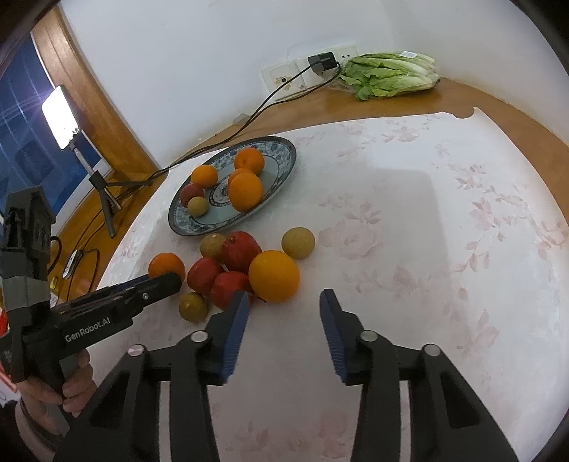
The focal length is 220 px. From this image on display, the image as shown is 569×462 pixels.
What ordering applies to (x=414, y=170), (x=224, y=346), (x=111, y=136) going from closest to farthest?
1. (x=224, y=346)
2. (x=414, y=170)
3. (x=111, y=136)

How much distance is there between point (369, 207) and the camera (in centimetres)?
17.1

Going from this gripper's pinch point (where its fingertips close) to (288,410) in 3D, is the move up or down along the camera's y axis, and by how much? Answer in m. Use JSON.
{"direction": "down", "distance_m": 0.066}

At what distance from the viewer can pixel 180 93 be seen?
0.374 meters

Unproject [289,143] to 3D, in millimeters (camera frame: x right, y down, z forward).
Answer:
(5, -116, 247)

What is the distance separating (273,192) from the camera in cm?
19.9

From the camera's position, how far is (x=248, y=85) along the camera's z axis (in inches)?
16.40

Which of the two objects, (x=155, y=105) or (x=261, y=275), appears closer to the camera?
(x=261, y=275)

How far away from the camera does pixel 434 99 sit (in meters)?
0.263

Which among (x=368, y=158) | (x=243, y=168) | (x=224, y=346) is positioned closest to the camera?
(x=224, y=346)

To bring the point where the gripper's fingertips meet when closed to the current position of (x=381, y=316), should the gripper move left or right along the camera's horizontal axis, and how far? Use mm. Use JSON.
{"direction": "right", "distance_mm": 58}

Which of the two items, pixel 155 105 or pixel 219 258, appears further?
pixel 155 105

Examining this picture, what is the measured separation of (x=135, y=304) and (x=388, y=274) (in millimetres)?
176

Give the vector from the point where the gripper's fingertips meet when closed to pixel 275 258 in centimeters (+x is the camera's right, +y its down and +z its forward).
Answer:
(-0.7, -2.4, 0.7)

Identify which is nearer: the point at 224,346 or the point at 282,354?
the point at 224,346

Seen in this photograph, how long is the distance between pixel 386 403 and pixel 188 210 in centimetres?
25.1

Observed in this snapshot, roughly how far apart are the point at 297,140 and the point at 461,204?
8.94 inches

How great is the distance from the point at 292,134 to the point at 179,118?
0.306 meters

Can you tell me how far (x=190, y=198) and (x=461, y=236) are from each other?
0.274 metres

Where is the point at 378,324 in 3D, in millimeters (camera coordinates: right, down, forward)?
(56, 52, 116)

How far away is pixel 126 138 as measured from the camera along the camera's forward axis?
14.66 inches

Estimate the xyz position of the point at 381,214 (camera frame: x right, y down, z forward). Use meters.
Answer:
(0.077, -0.020, 0.162)

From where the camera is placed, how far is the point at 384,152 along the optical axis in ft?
0.673

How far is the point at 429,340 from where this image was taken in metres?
0.097

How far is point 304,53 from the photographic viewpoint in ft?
1.276

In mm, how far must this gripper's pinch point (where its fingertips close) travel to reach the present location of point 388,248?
79

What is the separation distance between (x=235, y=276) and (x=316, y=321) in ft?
0.203
